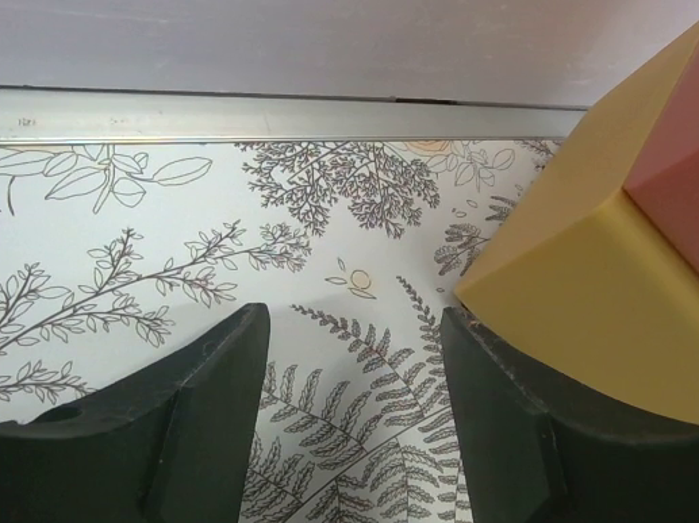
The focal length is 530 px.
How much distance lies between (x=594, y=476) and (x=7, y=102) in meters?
0.192

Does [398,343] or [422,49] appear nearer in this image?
[398,343]

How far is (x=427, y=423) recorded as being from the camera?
17.3 centimetres

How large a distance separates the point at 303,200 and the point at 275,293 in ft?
0.123

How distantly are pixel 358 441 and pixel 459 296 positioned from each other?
6.2 cm

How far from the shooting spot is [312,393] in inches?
6.25

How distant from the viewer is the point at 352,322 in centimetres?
17.5

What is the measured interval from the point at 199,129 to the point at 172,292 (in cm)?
7.5

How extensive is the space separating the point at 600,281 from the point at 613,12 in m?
0.187

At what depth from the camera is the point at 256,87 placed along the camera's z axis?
0.697 feet

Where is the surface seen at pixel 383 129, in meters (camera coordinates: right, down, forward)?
(0.016, -0.061, 0.245)

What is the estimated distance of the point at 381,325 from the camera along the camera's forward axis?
0.180 meters

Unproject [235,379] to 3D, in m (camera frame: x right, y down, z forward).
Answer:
(-0.024, 0.025, 0.114)

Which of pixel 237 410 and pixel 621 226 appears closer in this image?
pixel 237 410

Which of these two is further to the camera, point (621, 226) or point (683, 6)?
point (683, 6)

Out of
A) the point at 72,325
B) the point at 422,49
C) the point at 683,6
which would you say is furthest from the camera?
the point at 683,6

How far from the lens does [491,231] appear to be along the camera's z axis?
0.736ft

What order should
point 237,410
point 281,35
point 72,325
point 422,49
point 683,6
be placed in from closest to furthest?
point 237,410
point 72,325
point 281,35
point 422,49
point 683,6

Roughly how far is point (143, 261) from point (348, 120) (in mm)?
121

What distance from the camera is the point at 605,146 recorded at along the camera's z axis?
0.195m

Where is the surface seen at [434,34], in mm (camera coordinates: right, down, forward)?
(37, -98, 225)

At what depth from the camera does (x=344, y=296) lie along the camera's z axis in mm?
178

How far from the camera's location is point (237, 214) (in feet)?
0.563
